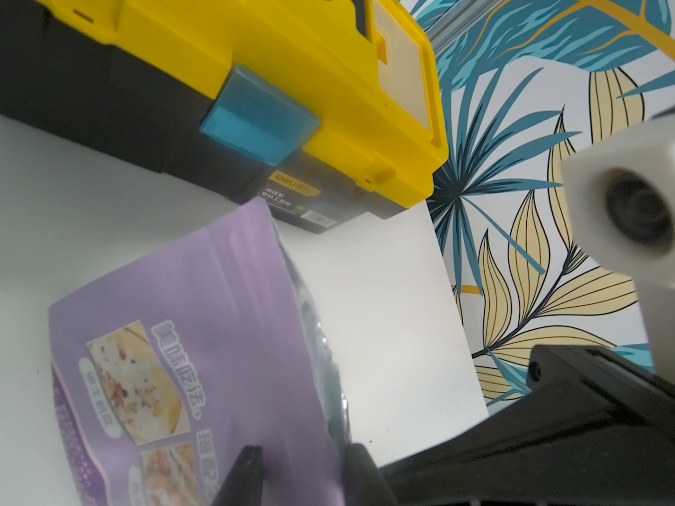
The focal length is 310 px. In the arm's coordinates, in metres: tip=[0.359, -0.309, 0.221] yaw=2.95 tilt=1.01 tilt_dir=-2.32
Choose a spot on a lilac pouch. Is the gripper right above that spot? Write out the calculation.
Lilac pouch: pixel (194, 368)
Spot straight below the gripper: (302, 456)
Gap right in the picture ≈ -0.025 m
Gap up in the picture ≈ 0.025 m
Picture right, in the arm's axes = (cos(yaw), sin(yaw)) = (cos(2.95), sin(2.95)) = (-0.982, 0.190)
Picture up, in the arm's axes = (-sin(yaw), cos(yaw)) = (-0.190, -0.982)
Move = gap right × picture right + gap up × picture up = -0.025 × (-0.982, 0.190) + 0.025 × (-0.190, -0.982) = (0.020, -0.029) m
Target = tip + move = (0.359, -0.309) + (0.020, -0.029) = (0.379, -0.338) m
Length of the move = √(0.020² + (-0.029)²) = 0.035 m
Lined up (within 0.02 m)? 0.035 ≥ 0.02, so no
